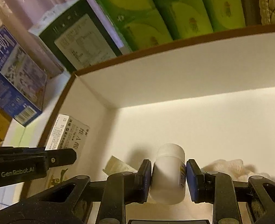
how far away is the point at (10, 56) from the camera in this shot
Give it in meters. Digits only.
0.544
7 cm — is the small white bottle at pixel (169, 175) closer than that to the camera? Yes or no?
no
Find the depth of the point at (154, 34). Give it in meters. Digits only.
0.357
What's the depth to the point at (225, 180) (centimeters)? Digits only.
8.2
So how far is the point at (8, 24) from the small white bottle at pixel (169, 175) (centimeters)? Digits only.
188.2
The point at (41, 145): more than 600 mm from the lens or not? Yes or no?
no
